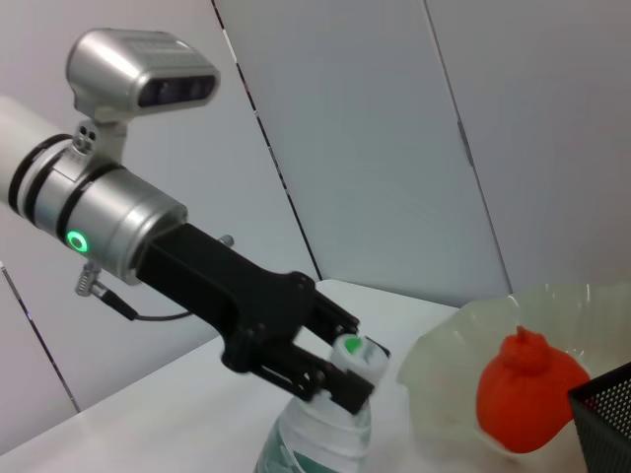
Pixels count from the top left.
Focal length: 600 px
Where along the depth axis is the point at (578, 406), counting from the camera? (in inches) approximately 11.5 in
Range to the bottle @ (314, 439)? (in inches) approximately 14.1 in
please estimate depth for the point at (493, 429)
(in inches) approximately 16.7 in
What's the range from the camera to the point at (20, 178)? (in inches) approximately 13.5 in
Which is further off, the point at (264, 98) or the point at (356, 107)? the point at (264, 98)
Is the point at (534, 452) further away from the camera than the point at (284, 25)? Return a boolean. false
